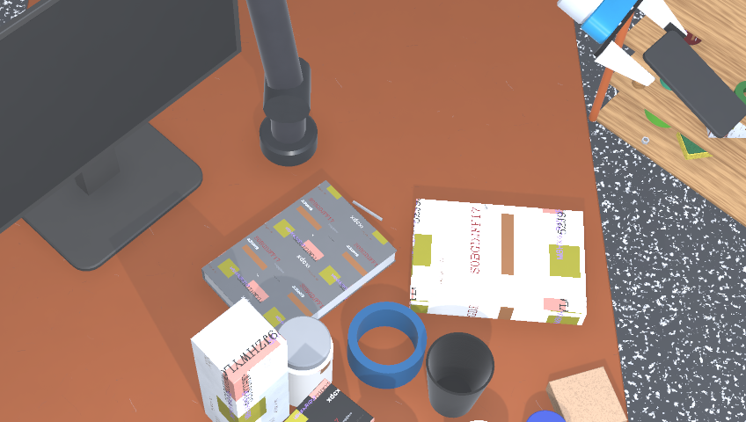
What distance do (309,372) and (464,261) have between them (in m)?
0.28

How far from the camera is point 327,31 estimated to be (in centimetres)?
176.6

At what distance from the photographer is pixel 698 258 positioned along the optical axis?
8.687 feet

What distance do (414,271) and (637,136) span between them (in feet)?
4.71

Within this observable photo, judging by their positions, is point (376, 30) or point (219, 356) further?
point (376, 30)

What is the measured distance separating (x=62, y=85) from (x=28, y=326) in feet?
1.06

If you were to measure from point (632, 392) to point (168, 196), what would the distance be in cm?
126.8

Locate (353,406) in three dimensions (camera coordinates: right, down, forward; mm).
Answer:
(-21, 207, 1243)

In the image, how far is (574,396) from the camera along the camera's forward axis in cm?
144.5

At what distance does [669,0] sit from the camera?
246.2 cm

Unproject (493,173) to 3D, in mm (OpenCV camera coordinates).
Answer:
(168, -52, 1645)

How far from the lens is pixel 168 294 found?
1523 millimetres

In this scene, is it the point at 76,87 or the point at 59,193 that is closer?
the point at 76,87

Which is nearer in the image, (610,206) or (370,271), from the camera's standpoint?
(370,271)

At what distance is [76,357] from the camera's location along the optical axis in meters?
1.47

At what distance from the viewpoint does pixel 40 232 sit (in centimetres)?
155.1

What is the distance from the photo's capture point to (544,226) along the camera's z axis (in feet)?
5.13
